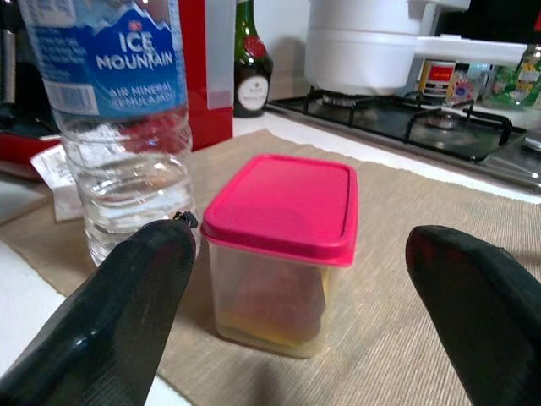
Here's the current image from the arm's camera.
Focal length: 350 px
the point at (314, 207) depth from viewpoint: 14.9 centimetres
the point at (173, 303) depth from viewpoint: 8.5 centimetres
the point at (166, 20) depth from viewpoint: 14.2 centimetres
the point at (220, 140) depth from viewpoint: 41.7 centimetres
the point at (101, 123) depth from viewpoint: 14.3 centimetres
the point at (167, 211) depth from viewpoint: 18.4 centimetres
